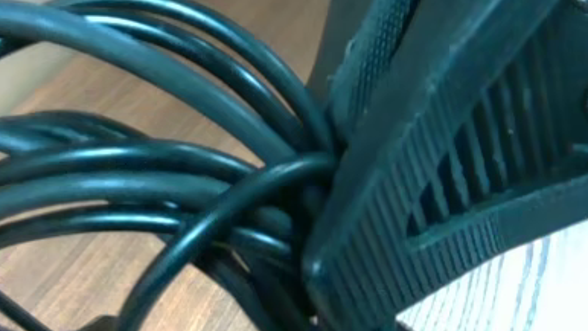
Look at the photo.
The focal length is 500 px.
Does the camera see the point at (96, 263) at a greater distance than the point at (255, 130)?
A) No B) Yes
B
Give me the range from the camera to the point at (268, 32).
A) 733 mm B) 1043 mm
A
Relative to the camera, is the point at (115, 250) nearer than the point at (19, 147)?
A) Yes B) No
B
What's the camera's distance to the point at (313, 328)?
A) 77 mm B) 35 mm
A
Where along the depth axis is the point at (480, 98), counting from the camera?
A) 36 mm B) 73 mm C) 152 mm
B
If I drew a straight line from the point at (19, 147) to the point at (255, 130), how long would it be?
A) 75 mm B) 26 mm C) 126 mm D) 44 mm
D
